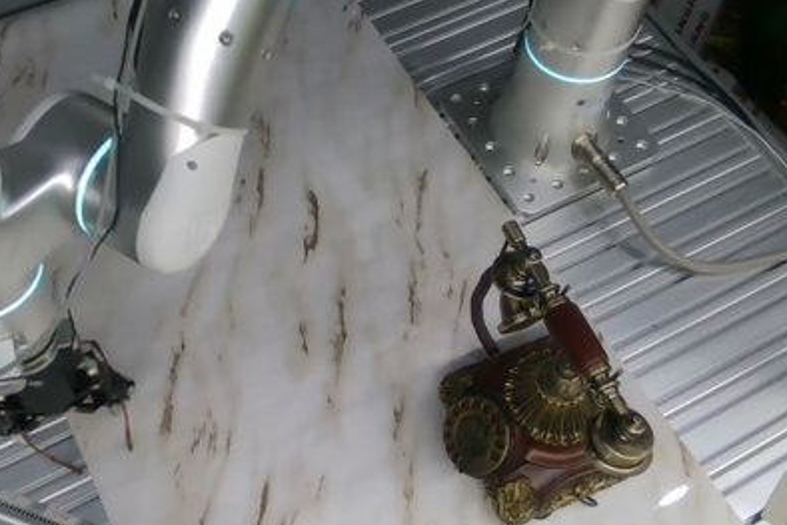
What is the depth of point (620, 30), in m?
1.02
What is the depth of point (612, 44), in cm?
103.8
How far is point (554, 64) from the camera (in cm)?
107.6
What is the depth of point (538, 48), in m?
1.08
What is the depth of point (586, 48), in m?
1.04
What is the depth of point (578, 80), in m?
1.08
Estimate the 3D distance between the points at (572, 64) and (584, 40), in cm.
4.0
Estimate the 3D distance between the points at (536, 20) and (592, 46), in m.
0.07
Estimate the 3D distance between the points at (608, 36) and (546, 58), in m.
0.08
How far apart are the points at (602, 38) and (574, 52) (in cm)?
3.6
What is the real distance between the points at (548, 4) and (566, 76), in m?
0.09
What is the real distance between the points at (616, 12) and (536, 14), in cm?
10.0
